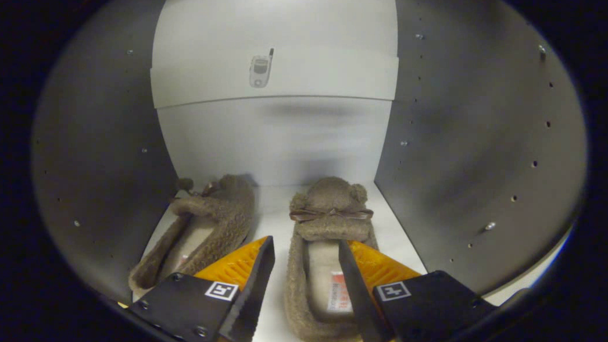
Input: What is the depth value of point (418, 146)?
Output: Depth: 7.4in.
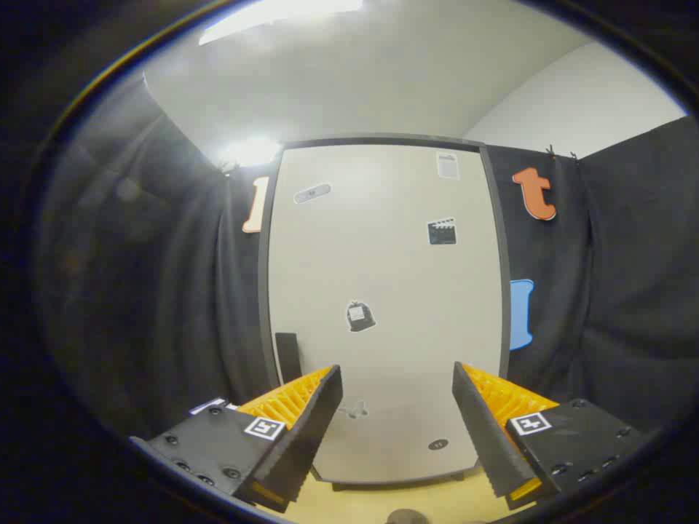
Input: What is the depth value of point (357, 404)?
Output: Depth: 10.1in.
